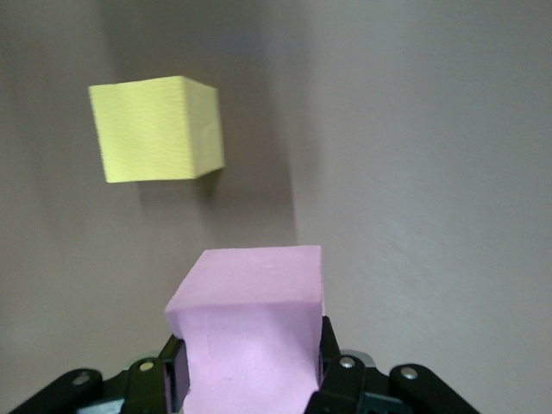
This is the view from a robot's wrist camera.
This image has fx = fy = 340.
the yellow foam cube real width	0.056 meters
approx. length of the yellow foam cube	0.083 meters
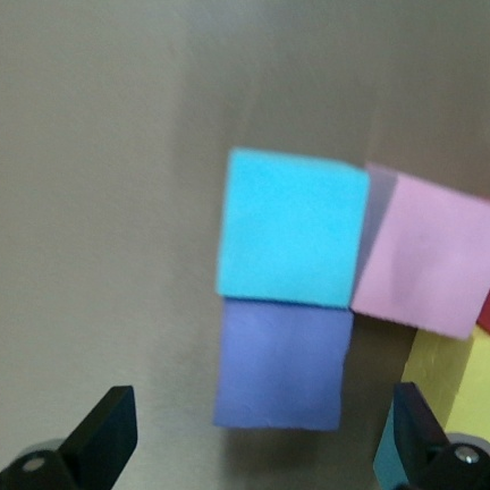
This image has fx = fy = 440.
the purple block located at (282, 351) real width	0.053 meters
